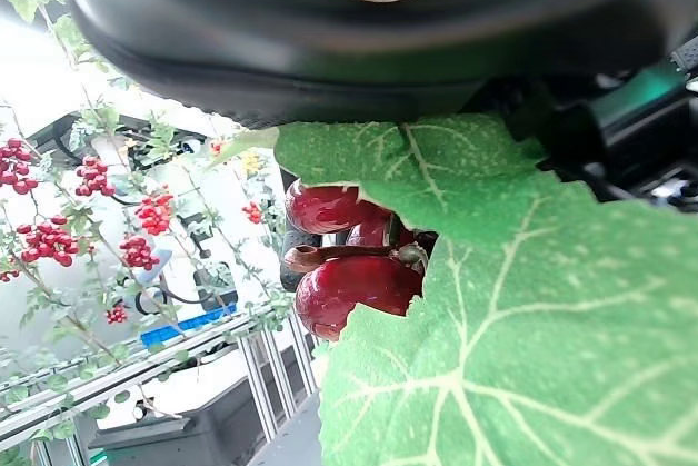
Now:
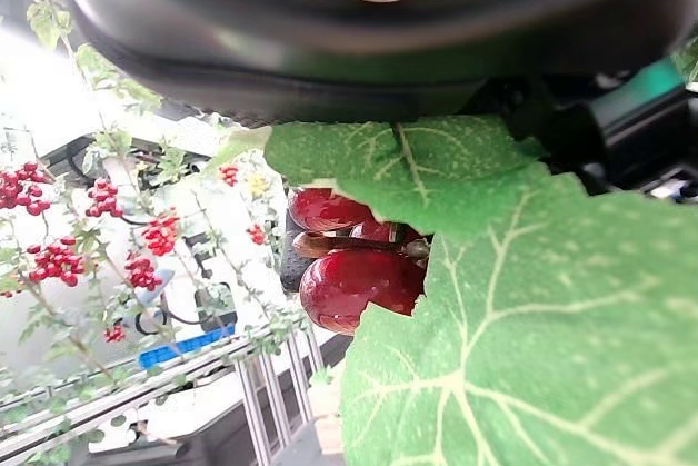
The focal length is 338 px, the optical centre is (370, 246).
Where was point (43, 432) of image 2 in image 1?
[46, 409]
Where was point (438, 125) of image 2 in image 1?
moved
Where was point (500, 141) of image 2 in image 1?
moved
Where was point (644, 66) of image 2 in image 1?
on the gripper
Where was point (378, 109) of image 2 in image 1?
on the gripper
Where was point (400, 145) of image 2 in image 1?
moved
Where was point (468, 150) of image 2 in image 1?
moved
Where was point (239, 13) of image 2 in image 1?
on the gripper
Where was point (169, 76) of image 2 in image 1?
on the gripper
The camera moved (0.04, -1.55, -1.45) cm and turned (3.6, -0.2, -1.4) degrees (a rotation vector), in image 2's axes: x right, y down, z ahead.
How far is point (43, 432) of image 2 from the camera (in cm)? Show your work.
Match in image 1: (46, 409)
Lens distortion: small
Corrected for the turn = (46, 409) rotated by (-3.6, 0.2, 1.4) degrees = (34, 427)
Shift in x = 34 - 43 = -9 px, too small to triangulate
Estimated depth ~ 53.4 cm
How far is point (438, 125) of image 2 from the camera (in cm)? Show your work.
Match in image 1: it moved, so can't triangulate
Estimated depth ~ 6.4 cm
